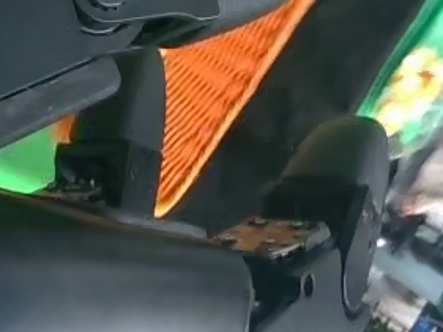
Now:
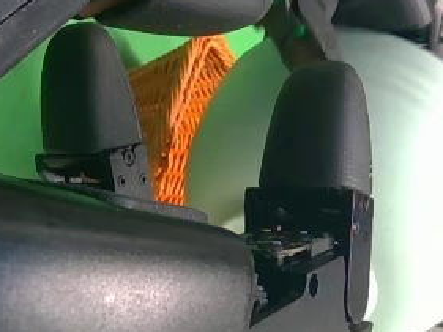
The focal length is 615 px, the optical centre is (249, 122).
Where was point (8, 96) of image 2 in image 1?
out of view
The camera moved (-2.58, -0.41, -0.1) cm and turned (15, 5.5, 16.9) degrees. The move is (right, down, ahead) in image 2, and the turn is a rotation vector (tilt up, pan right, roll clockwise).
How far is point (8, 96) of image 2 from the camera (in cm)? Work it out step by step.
Match in image 1: out of view, so can't triangulate
Depth by eye ≈ 37.8 cm
